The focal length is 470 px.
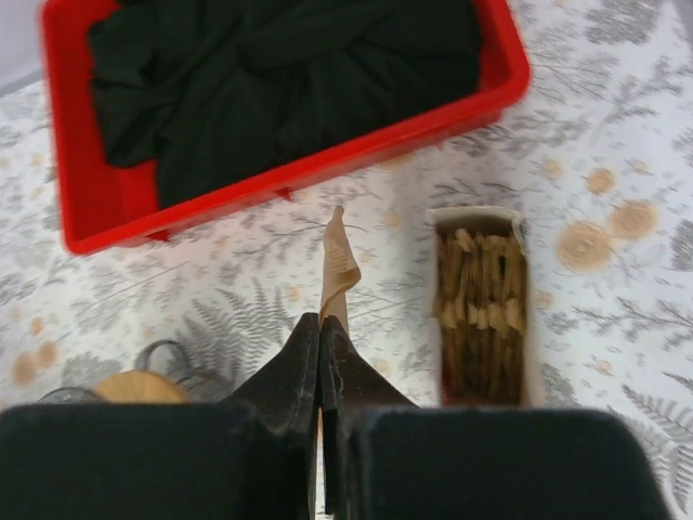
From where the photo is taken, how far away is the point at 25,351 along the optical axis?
0.537m

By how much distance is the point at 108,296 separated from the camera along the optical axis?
1.676 ft

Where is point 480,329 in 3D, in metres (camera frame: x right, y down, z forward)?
(0.081, 0.043, 0.289)

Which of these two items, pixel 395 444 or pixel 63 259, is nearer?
pixel 395 444

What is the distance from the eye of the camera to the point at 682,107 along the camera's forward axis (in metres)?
0.373

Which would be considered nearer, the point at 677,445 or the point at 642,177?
the point at 677,445

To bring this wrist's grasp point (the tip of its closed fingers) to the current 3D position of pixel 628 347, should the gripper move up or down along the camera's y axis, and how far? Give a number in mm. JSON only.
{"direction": "down", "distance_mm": 46}

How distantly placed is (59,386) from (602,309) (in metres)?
0.559

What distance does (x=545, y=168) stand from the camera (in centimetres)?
39.6

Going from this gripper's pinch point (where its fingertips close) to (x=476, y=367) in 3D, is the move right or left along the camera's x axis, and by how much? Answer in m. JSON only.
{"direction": "right", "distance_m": 0.090}

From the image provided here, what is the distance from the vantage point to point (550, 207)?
1.283ft

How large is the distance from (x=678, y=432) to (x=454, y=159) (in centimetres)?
26.9

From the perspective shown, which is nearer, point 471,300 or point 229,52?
point 471,300

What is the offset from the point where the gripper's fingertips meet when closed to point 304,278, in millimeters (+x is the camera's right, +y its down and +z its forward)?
(-32, -2, 297)

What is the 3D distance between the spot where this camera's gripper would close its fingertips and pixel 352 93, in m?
0.270

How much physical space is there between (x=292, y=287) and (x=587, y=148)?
0.280 meters

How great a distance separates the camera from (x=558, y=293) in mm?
382

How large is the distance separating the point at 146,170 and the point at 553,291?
42.6cm

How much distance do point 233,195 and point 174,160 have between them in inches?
4.68

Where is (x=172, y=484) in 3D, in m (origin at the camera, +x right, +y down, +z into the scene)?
(-0.011, 0.014, 0.029)

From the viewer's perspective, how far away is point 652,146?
37.5 cm

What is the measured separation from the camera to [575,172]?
38.9cm

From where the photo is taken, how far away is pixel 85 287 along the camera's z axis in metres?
0.522

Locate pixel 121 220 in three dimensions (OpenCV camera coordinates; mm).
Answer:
(-247, -43, 501)

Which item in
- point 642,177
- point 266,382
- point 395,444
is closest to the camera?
point 395,444

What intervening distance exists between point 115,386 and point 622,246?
16.34 inches

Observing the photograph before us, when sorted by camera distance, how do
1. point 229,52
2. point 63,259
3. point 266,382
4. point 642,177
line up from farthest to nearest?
point 63,259
point 229,52
point 642,177
point 266,382
